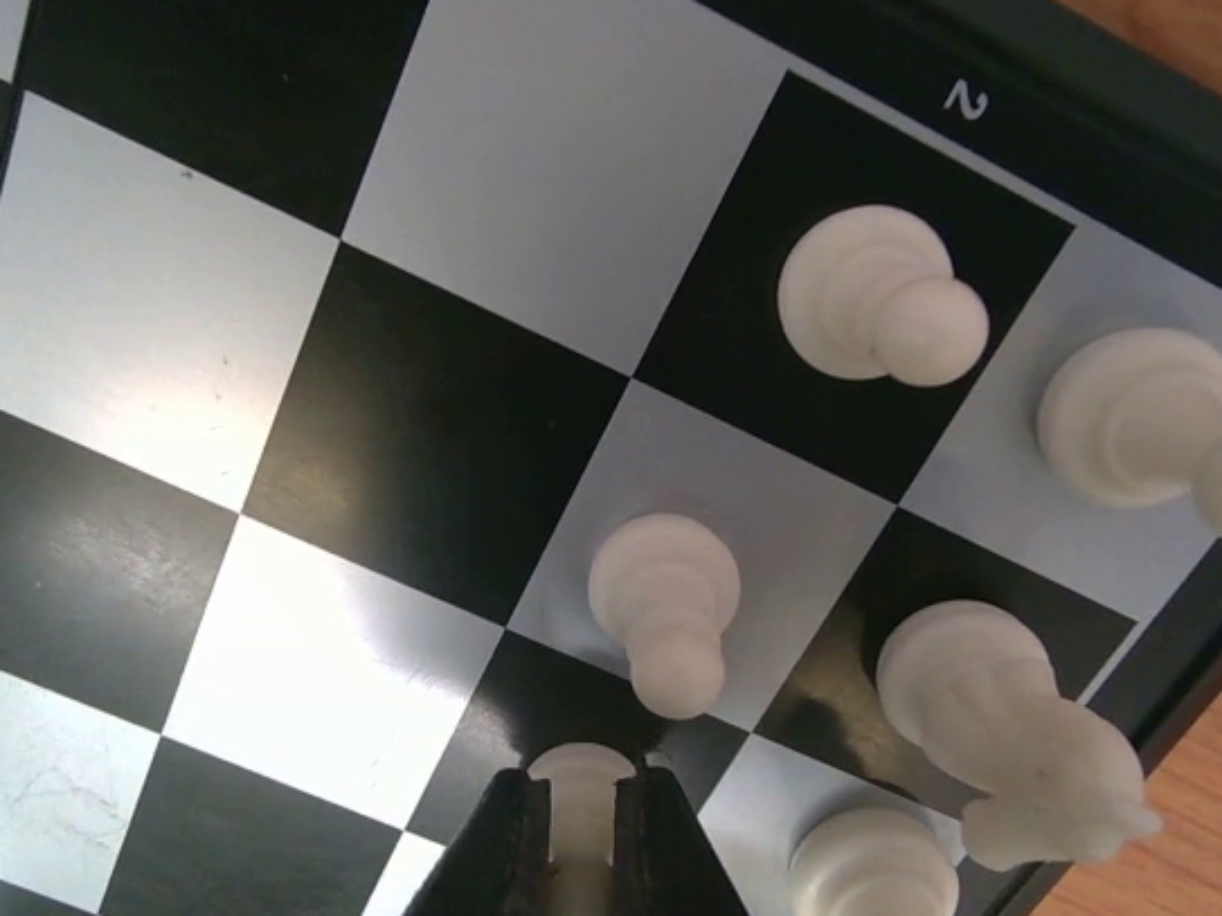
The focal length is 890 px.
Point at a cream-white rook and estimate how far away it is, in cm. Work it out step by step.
Pixel: (1139, 419)
Edges: (1163, 500), (1217, 349)
Apparent size = sqrt((1217 - 1163)^2 + (500 - 349)^2) = 160 px
Actual size ≈ 1.5 cm
Distance = focal length * actual size / apparent size = 890 * 1.5 / 160 = 8.3 cm
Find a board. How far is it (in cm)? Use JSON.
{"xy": [302, 304], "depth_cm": 8.8}
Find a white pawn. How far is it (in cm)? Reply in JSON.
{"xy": [874, 304], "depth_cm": 7.0}
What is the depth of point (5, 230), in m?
0.086
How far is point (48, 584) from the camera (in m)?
0.099
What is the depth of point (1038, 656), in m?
0.090
